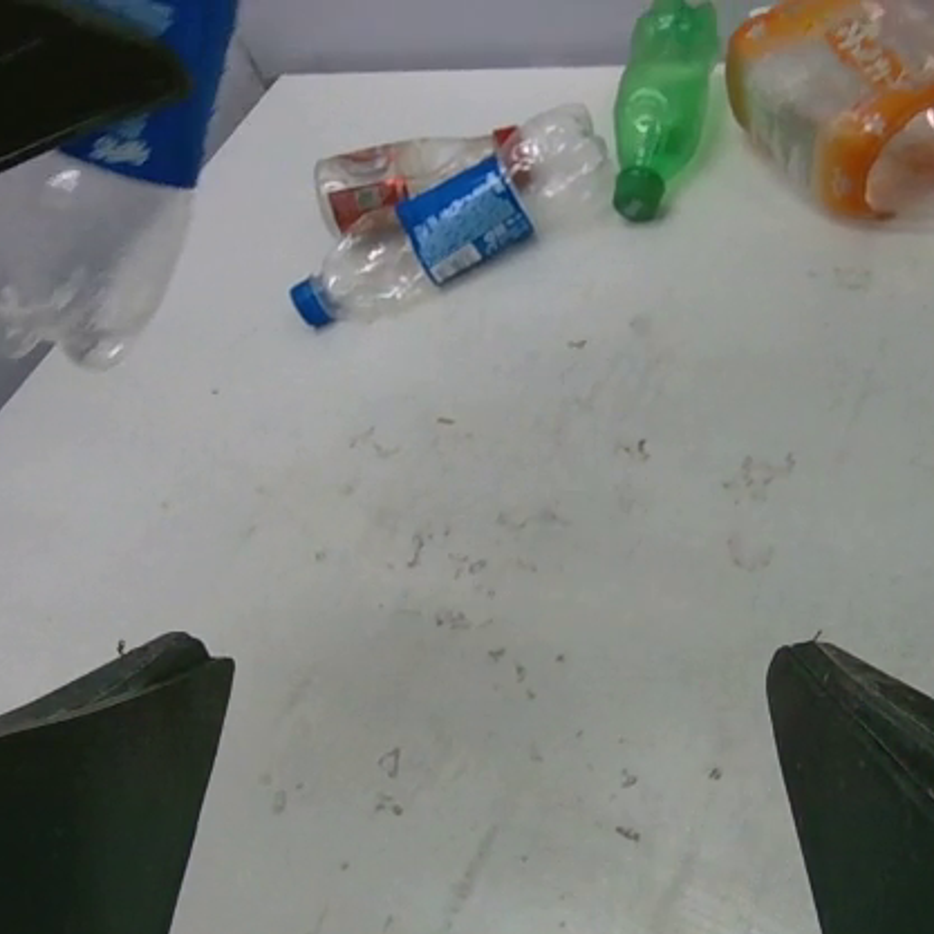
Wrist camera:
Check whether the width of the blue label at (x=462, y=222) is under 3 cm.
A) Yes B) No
B) No
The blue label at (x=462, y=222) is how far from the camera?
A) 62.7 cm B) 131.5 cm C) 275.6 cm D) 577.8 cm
A) 62.7 cm
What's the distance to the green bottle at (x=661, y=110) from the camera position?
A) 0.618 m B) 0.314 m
A) 0.618 m
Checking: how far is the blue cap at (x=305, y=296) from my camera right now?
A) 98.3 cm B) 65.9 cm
B) 65.9 cm
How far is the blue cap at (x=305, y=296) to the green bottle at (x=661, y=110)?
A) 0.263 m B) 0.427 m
A) 0.263 m
